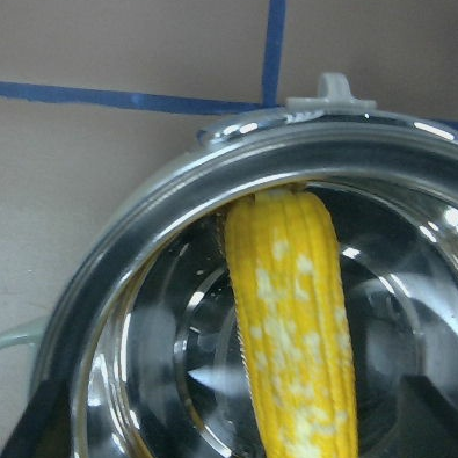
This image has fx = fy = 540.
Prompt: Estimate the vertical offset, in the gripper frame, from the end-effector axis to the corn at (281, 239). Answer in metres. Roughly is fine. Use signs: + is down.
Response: -0.03

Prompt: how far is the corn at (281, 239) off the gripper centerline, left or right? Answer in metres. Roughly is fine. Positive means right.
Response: 0.03

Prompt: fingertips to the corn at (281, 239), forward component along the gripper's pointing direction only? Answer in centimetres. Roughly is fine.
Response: 8

